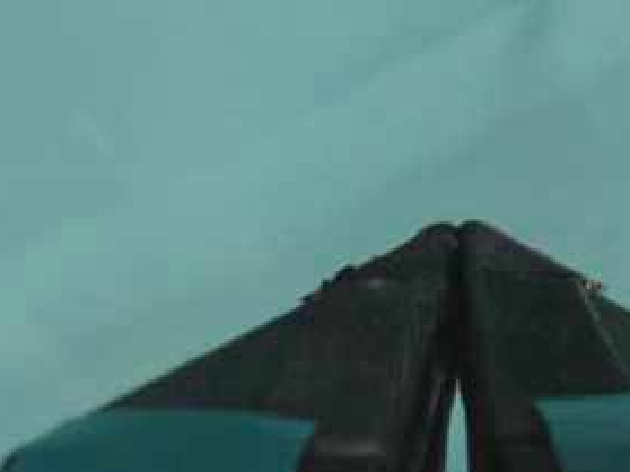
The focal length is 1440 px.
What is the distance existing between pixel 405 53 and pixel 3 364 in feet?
1.061

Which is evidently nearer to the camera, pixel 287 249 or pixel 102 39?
pixel 102 39

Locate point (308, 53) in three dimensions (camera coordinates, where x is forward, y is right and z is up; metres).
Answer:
(0.425, -0.002, 0.054)

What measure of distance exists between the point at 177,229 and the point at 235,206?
1.9 cm

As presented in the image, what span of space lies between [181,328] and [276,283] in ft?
0.107

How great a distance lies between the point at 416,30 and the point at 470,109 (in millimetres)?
33

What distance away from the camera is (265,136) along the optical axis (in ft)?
1.423

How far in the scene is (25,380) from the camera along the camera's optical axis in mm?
123

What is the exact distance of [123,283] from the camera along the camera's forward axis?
0.148 meters

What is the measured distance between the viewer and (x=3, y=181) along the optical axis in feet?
1.385

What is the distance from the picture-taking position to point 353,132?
43.9cm

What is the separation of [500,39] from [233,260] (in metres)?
0.107

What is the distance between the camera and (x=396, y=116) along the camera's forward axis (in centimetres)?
44.0

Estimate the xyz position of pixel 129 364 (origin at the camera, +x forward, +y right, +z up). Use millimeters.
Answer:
(152, -19, -13)

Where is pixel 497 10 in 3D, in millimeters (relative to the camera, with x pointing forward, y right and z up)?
(431, 55, 68)

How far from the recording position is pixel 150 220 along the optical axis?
1.436ft

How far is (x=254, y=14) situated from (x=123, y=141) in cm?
5.3

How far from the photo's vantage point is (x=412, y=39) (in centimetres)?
42.9

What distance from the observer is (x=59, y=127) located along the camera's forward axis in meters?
0.419
